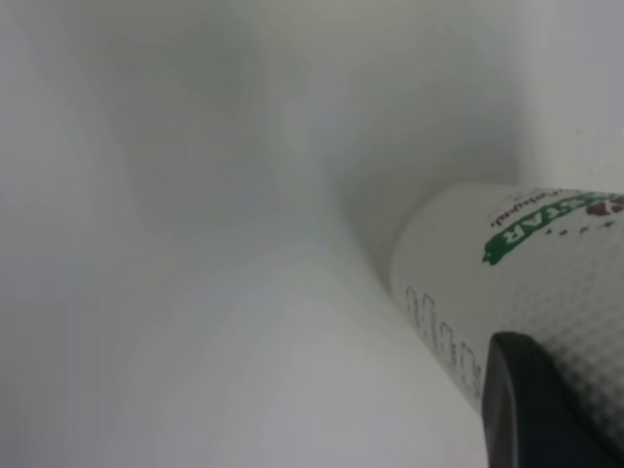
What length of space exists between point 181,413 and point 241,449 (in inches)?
1.13

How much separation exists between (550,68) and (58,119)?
0.184 m

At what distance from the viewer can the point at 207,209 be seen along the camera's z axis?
21.6 cm

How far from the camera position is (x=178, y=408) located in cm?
22.8

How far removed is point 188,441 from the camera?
0.760ft

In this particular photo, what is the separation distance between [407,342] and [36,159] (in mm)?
155

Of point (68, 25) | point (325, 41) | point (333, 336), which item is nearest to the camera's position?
point (68, 25)

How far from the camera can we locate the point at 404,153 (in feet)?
0.758

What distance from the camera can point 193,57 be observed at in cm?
20.6

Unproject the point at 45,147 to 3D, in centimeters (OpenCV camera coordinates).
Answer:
(-9.1, -3.1, 20.1)

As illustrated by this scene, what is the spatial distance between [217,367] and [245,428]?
29mm

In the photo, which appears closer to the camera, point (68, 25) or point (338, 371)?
point (68, 25)

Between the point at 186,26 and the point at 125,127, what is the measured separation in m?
0.040

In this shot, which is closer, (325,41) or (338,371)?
(325,41)

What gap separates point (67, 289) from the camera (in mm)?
210

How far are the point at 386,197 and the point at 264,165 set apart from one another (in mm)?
50

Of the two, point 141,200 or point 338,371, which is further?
point 338,371

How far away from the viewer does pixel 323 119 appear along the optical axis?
22.1 centimetres

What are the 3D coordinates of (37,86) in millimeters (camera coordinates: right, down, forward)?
(-92, -51, 197)

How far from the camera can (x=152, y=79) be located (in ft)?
0.671

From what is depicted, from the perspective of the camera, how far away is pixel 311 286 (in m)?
0.232

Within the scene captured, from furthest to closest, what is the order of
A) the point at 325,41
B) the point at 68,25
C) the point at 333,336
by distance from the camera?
the point at 333,336 > the point at 325,41 > the point at 68,25

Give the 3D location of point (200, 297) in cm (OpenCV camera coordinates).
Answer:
(-4.4, 2.1, 22.2)
